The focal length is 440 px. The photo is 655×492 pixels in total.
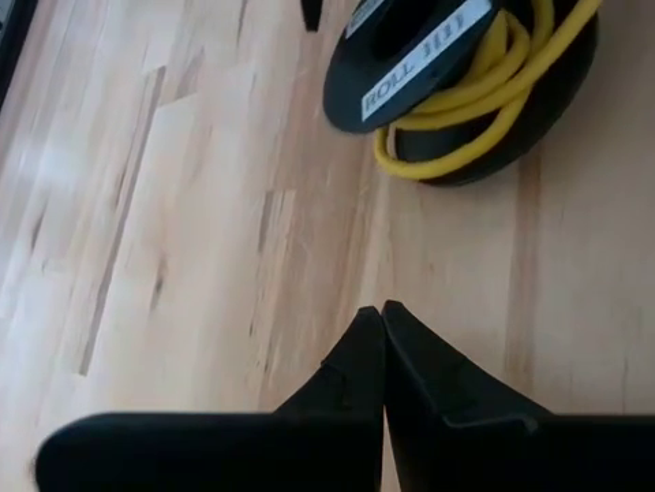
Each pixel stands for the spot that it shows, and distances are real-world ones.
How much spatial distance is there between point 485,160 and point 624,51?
0.161ft

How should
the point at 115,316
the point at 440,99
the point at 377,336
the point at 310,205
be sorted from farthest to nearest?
the point at 115,316 → the point at 310,205 → the point at 440,99 → the point at 377,336

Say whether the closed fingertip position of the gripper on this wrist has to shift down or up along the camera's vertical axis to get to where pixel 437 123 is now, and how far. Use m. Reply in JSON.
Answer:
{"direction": "up", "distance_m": 0.055}

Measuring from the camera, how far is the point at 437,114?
127 mm

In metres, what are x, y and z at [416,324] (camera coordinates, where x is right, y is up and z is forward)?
(0.019, -0.016, 0.091)

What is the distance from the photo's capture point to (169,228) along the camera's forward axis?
238mm

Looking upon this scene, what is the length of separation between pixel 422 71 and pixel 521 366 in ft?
0.270

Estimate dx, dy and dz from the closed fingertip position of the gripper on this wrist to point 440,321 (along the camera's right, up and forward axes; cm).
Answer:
(2.3, -0.3, 2.7)

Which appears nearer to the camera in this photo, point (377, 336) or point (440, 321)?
point (377, 336)

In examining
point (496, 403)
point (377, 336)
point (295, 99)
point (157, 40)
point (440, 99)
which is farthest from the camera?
point (157, 40)

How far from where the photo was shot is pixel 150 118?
0.943 feet

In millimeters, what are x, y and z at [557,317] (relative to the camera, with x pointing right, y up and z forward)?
(62, -19, 117)

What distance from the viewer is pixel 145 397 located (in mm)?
210

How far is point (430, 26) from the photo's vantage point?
11.5 centimetres

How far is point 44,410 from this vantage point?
0.862 ft

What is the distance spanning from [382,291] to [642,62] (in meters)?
0.101

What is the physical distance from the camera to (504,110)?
0.122 meters

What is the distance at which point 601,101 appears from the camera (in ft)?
0.413

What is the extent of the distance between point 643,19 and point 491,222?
0.071 m

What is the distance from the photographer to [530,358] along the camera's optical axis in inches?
4.64

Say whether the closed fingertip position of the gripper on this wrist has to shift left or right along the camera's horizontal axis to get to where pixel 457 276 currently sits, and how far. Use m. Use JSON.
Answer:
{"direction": "right", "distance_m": 0.029}

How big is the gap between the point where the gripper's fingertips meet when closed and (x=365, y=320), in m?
0.018

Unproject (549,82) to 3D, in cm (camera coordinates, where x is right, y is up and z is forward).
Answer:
(6.4, 4.7, 12.7)

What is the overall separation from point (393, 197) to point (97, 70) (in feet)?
1.079

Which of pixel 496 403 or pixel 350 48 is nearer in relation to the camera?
pixel 496 403

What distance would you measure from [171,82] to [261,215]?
0.479 feet

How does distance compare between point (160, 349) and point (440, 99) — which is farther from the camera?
point (160, 349)
